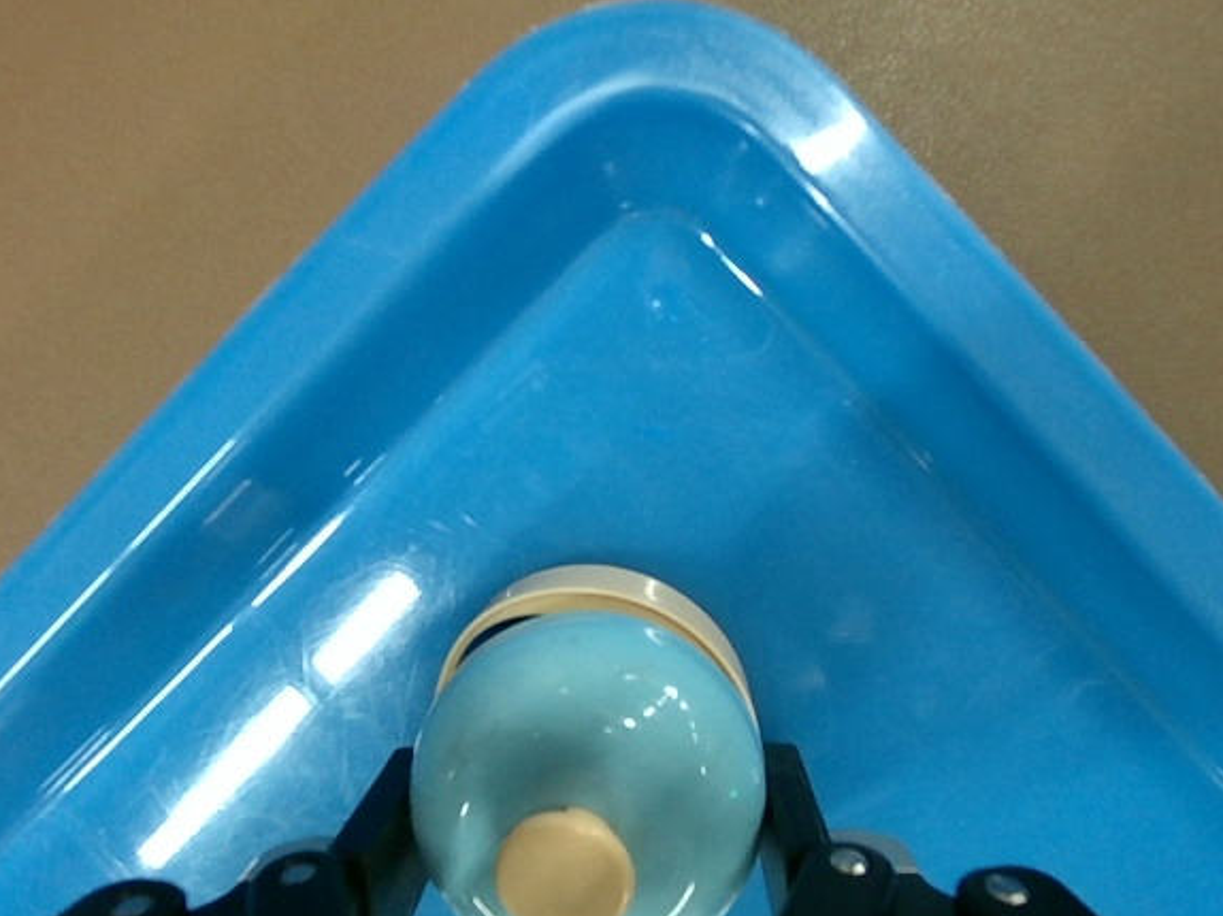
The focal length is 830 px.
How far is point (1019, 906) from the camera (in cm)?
10.0
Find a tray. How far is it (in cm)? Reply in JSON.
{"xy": [655, 318], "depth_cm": 14.9}
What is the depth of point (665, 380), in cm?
15.1
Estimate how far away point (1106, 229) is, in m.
0.146
